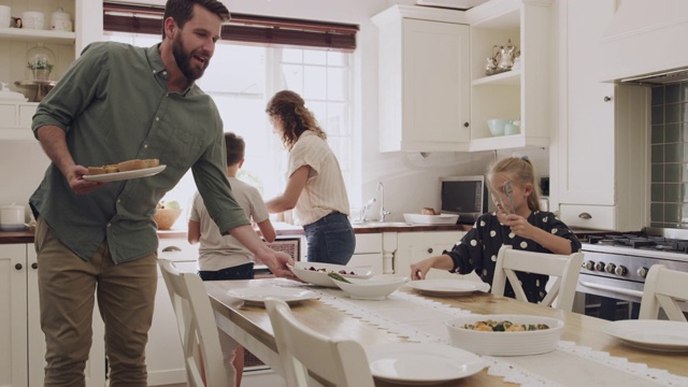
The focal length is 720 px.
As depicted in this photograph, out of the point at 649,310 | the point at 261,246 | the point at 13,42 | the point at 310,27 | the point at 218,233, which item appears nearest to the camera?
the point at 649,310

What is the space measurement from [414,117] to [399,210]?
2.16 feet

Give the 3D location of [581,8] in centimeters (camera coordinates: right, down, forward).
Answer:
(127, -100, 387)

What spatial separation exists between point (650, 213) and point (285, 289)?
247 cm

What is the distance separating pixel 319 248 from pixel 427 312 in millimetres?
1459

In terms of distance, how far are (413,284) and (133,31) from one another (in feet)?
8.97

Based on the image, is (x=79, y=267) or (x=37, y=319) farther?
(x=37, y=319)

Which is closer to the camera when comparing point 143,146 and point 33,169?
point 143,146

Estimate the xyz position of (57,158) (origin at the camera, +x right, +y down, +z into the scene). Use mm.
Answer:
(-748, -91, 1877)

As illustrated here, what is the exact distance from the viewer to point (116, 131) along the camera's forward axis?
2.03 meters

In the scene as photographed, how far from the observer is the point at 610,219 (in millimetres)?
3656

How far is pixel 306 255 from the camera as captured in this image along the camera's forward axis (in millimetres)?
3602

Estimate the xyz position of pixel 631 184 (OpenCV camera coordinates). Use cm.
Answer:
(148, -5, 369)

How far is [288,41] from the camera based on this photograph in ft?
14.9

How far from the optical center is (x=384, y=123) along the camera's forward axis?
466 cm

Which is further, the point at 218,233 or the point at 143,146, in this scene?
the point at 218,233

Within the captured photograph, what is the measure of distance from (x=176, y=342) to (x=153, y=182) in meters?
1.87

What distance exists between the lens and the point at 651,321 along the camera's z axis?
1535mm

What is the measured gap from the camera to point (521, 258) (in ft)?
7.52

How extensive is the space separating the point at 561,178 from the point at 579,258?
6.64 ft

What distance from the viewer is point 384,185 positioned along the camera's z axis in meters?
4.75

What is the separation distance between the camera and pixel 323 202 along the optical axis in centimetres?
322

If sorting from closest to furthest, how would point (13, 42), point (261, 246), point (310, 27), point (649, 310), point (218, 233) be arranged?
1. point (649, 310)
2. point (261, 246)
3. point (218, 233)
4. point (13, 42)
5. point (310, 27)
